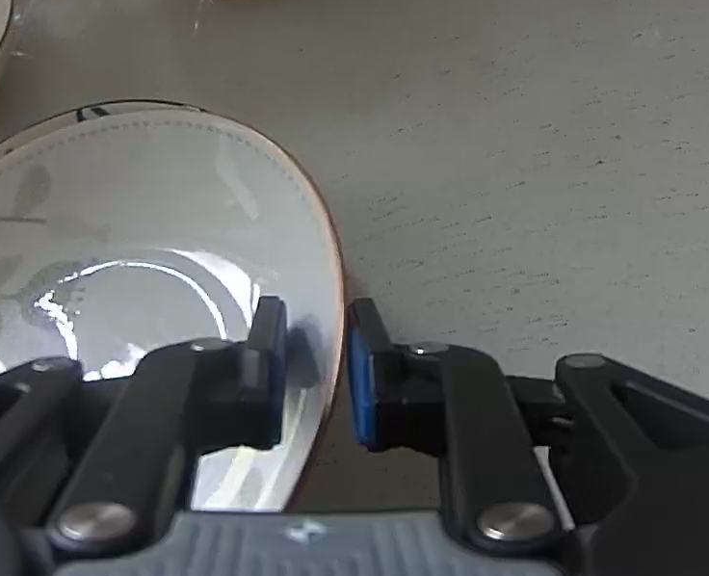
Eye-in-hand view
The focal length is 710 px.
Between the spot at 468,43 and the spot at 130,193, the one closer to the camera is the spot at 130,193.
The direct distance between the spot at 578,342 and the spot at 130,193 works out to 13.4 centimeters.
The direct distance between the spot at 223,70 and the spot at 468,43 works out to 10.2 centimeters.
